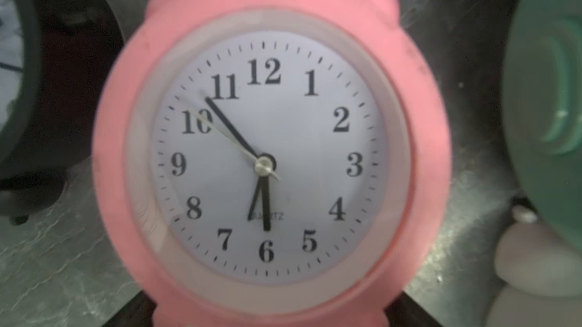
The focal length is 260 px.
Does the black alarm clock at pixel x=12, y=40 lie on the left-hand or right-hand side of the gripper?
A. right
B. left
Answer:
B
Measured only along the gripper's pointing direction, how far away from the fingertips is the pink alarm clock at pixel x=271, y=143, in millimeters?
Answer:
13 mm.
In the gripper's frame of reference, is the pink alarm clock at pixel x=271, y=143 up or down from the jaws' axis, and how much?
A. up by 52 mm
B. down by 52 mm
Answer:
A
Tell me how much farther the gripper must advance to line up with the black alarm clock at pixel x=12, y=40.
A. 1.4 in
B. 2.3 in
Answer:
A
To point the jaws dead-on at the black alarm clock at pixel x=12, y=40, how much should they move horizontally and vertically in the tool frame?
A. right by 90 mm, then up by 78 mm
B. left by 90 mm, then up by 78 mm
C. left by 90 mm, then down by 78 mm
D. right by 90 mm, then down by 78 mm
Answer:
B
